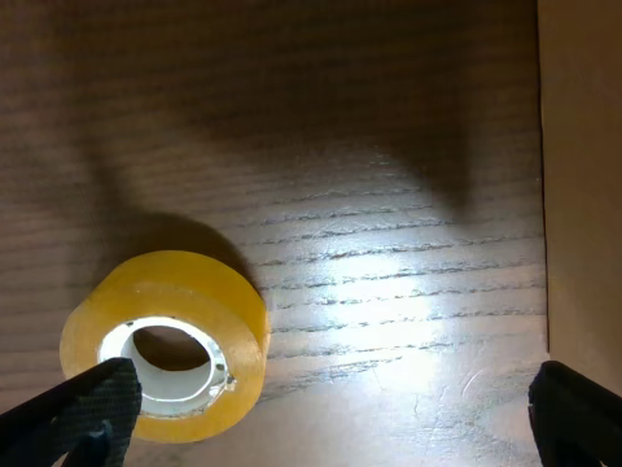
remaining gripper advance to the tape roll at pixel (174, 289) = 16 millimeters
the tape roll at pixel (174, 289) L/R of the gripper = Left
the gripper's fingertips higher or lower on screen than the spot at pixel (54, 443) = Higher
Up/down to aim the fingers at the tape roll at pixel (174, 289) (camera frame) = Up
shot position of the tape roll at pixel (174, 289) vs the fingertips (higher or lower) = Higher
